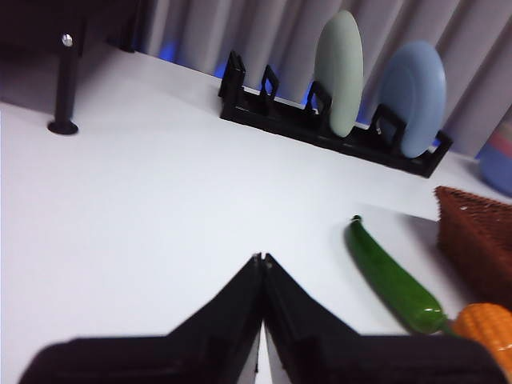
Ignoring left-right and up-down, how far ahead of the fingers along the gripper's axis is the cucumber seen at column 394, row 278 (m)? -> 0.159 meters
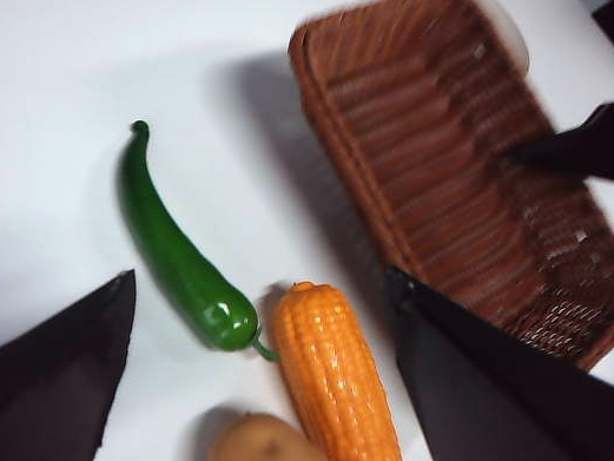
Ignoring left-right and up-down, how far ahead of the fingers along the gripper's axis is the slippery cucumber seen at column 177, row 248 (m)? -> 0.166 meters
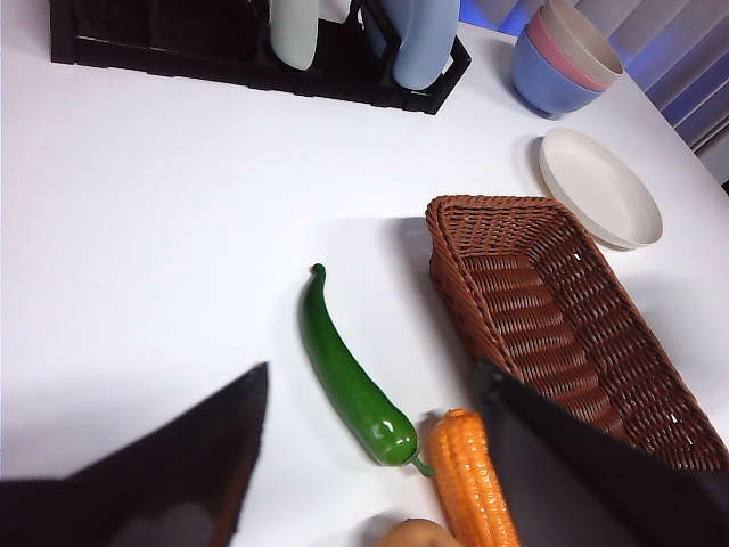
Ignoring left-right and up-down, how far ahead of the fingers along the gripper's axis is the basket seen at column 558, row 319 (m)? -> 0.343 meters
